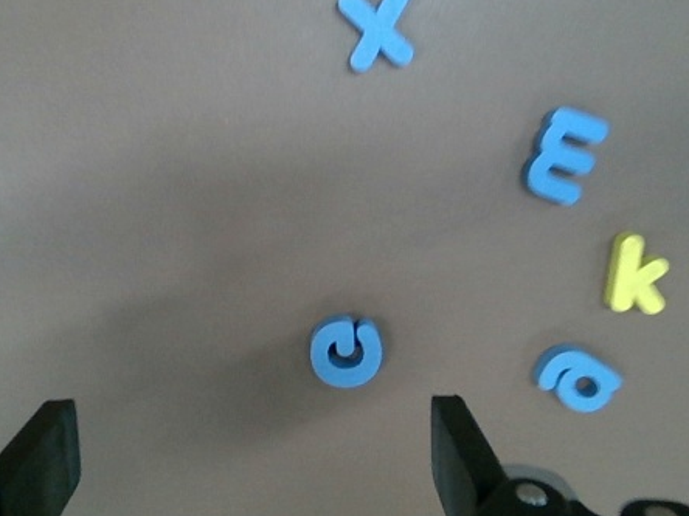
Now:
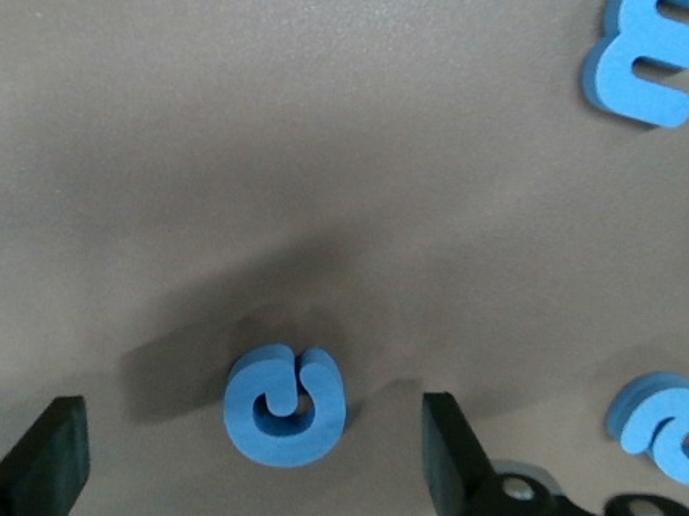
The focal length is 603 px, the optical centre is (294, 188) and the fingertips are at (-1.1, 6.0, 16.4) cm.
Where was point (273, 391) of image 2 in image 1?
[340, 341]
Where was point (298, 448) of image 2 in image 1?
[352, 376]
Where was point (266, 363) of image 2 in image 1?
[337, 323]
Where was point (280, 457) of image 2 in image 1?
[341, 381]
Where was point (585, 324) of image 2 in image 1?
[521, 314]
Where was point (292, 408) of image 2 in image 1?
[350, 352]
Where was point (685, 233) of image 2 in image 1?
[578, 263]
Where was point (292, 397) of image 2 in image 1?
[351, 345]
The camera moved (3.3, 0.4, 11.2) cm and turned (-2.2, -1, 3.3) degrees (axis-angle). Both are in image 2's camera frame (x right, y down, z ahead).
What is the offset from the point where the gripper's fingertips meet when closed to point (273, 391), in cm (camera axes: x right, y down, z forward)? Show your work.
Match in image 1: (340, 341)
Lens distortion: small
Corrected for the turn = (340, 341) rotated by (2.2, 1, -3.3) degrees = (358, 314)
Shift in x = 358 − 273 = 85 px
Pixels from centre = 358 − 294 = 64 px
Depth = (focal length × move right − pixels from centre × move ahead) ÷ shift = (603 × 3.3 − 64 × 11.2) ÷ 85 = (1989.9 − 716.8) ÷ 85 = 1273.1 ÷ 85 = 15.0 cm
Right of the camera = (x − centre x) × depth ÷ focal length = (273 − 294) × 15.0 ÷ 603 = -0.5 cm
Down from the camera = (y − centre y) × depth ÷ focal length = (391 − 188) × 15.0 ÷ 603 = 5.0 cm
Offset = (right, down, depth) − fingertips = (-0.5, 5.0, 15.0) − (-1.1, 6.0, 16.4) = (0.6, -1.0, -1.4) cm
Between the fingers? maybe
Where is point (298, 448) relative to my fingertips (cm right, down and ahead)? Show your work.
Match in image 1: (352, 376)
Lens distortion: small
Corrected for the turn = (352, 376) rotated by (2.2, 1, -3.3) degrees = (372, 347)
Shift in y = 347 − 448 = -101 px
Pixels from centre = 347 − 188 = 159 px
Depth = (focal length × move down − pixels from centre × move ahead) ÷ shift = (603 × 0.4 − 159 × 11.2) ÷ (-101) = (241.2 − 1780.8) ÷ (-101) = -1539.6 ÷ (-101) = 15.2 cm
Right of the camera = (x − centre x) × depth ÷ focal length = (298 − 294) × 15.2 ÷ 603 = 0.1 cm
Down from the camera = (y − centre y) × depth ÷ focal length = (448 − 188) × 15.2 ÷ 603 = 6.6 cm
Offset = (right, down, depth) − fingertips = (0.1, 6.6, 15.2) − (-1.1, 6.0, 16.4) = (1.2, 0.6, -1.2) cm
Between the fingers? yes
